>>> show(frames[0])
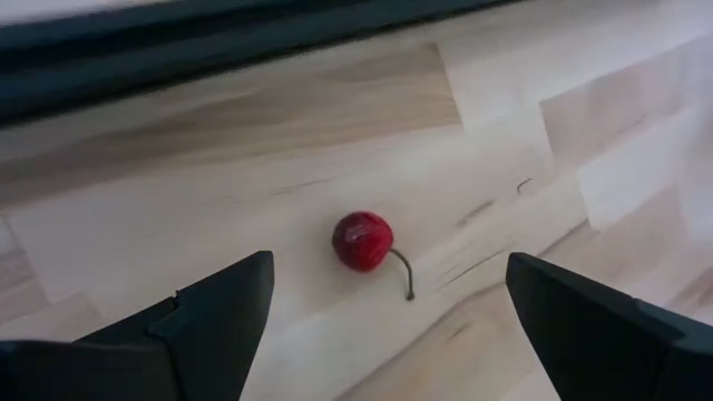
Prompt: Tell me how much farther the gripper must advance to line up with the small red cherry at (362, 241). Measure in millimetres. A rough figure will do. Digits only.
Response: 25

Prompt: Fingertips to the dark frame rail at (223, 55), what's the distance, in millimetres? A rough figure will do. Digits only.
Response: 90

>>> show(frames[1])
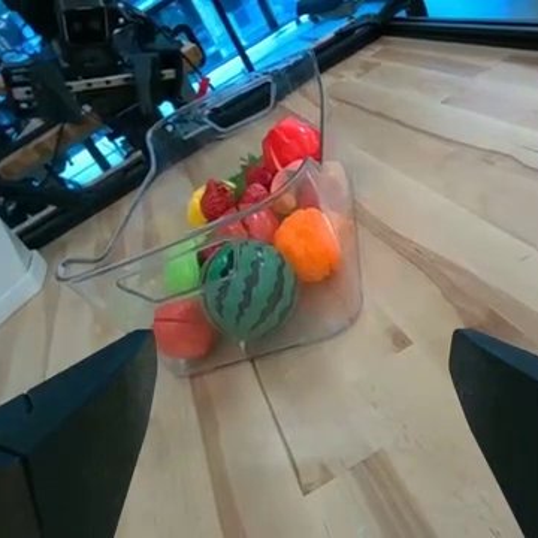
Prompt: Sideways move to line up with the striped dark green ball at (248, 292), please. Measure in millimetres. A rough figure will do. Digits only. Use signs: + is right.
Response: -25

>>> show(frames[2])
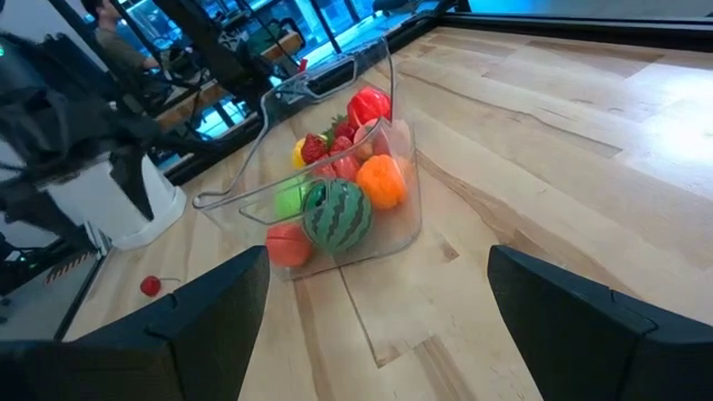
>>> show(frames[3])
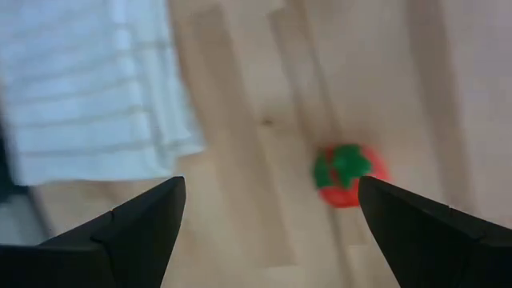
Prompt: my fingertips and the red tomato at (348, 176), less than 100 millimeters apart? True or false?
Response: true

